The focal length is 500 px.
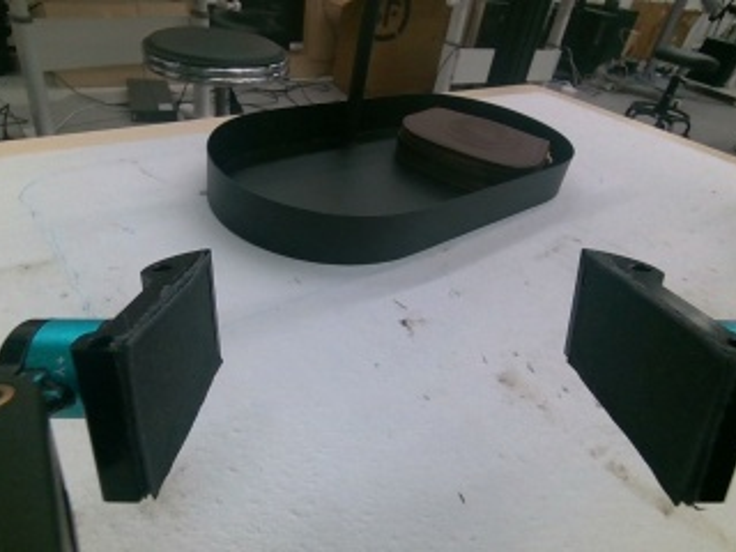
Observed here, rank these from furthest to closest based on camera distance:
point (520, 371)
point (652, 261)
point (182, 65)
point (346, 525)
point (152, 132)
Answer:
point (182, 65)
point (152, 132)
point (652, 261)
point (520, 371)
point (346, 525)

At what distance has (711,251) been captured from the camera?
35.4 centimetres

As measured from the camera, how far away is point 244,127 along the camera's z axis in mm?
334

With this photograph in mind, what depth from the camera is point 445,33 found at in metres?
2.323

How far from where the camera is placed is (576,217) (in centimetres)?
36.3

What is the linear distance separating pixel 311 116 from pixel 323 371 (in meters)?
0.234

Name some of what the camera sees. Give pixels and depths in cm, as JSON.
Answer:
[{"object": "tray", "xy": [323, 231], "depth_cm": 25.4}]

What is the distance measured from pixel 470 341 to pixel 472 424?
0.157 ft

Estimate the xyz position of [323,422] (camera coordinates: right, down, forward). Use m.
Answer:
(-0.017, 0.054, 0.184)

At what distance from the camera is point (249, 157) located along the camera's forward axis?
1.125ft

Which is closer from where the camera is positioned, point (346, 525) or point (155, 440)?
point (155, 440)

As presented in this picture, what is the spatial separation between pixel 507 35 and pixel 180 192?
1.306 meters

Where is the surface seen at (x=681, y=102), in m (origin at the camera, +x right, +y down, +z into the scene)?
(2.276, -1.262, 3.685)

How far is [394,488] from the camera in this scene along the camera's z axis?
0.167 meters

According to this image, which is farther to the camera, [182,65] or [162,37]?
[162,37]

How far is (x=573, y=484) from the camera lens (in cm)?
18.0

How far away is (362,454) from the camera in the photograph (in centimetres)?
17.6

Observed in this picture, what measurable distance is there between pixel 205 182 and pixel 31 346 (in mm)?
256
